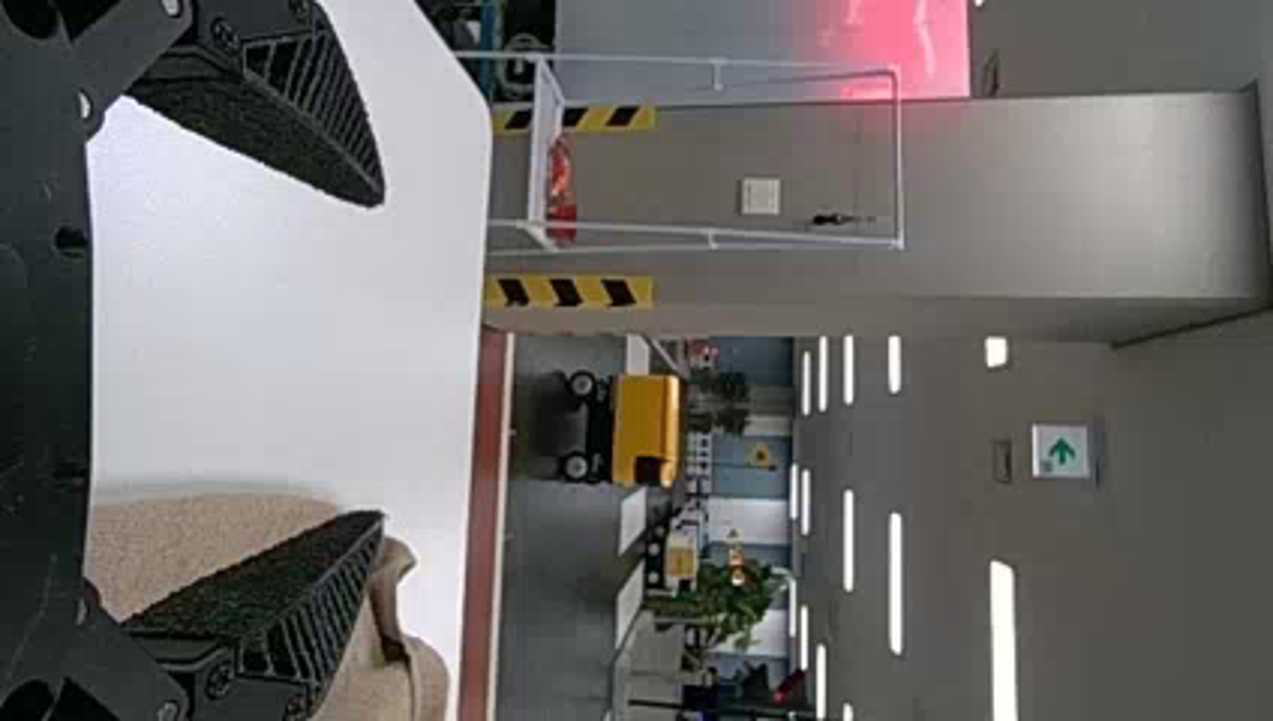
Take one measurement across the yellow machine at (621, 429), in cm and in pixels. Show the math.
Real size ≈ 68.2 cm
Edge pixels: (620, 482), (624, 377)
Size in pixels = √((624 − 620)² + (482 − 377)²) = 105 px
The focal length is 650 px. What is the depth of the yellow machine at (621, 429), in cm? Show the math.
Distance = focal length × real size ÷ size in pixels = 650 × 68.2 ÷ 105 = 422.2 cm
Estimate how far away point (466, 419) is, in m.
0.665
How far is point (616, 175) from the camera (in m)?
2.295
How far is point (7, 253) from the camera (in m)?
0.093
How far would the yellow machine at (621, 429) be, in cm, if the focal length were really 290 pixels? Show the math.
Distance = focal length × real size ÷ size in pixels = 290 × 68.2 ÷ 105 = 188.4 cm
